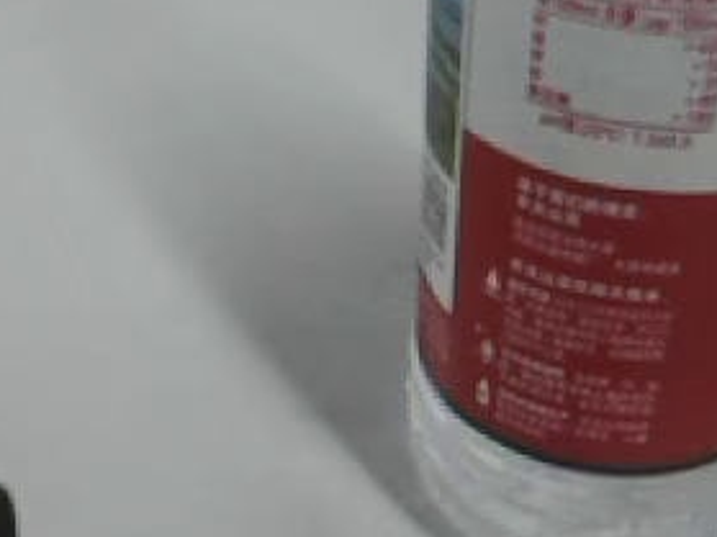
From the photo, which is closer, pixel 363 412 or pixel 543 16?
pixel 543 16

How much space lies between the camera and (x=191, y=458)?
22.4cm

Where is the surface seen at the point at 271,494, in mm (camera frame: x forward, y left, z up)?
(218, 15, -39)

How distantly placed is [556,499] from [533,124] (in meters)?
0.06

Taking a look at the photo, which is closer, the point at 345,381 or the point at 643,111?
the point at 643,111

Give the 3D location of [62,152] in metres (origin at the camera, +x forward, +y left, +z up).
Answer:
(0.293, 0.069, 0.027)

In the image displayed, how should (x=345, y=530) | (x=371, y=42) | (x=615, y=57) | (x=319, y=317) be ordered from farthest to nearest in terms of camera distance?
(x=371, y=42)
(x=319, y=317)
(x=345, y=530)
(x=615, y=57)

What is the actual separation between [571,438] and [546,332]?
0.02 metres

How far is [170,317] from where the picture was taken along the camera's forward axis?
0.25m

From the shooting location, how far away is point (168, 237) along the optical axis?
27.0cm

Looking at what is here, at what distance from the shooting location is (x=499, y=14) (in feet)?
0.46

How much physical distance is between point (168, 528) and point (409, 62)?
0.15 metres

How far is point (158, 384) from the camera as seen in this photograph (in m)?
0.24

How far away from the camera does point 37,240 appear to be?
0.27m

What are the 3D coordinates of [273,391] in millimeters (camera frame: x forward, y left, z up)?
(237, 16, -23)

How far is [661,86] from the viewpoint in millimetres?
136

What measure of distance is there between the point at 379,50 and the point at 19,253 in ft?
0.37

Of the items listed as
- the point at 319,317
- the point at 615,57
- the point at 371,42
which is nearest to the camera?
the point at 615,57

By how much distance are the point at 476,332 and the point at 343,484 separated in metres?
0.06

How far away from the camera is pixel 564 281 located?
6.20 inches

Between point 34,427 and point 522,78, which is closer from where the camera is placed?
point 522,78

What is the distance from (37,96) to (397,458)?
14.4 centimetres

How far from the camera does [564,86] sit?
0.14 metres
